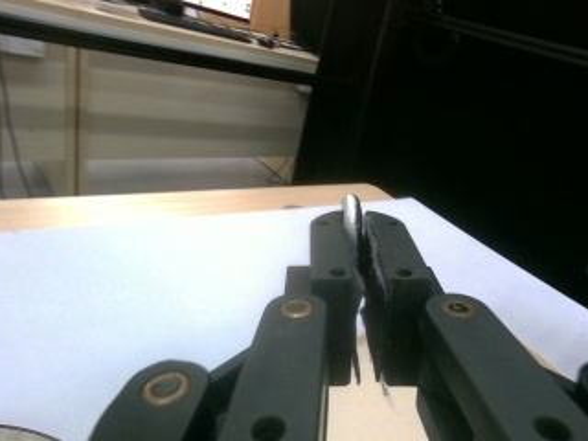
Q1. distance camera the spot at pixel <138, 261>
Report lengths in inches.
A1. 15.0 in

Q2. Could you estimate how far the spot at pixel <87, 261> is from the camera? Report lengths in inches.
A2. 14.3 in

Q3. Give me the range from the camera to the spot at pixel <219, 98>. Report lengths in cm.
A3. 159.0 cm

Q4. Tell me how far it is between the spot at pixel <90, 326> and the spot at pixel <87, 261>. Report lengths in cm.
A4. 7.9 cm

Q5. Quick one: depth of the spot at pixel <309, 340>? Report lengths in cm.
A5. 6.3 cm

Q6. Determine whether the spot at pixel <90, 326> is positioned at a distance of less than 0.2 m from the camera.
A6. No

